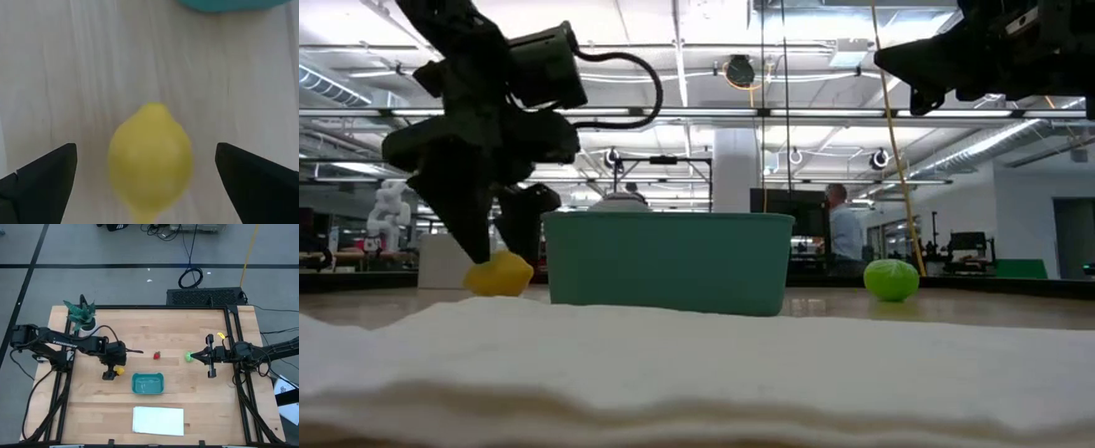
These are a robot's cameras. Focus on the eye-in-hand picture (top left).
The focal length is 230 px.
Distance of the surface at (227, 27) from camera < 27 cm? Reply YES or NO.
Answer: YES
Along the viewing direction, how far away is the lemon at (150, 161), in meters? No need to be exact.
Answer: 0.10
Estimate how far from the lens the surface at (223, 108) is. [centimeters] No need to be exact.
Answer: 15
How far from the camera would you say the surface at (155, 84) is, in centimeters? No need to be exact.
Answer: 14
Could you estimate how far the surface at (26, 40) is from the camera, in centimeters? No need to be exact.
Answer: 12
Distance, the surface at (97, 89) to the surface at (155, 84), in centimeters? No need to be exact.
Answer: 4
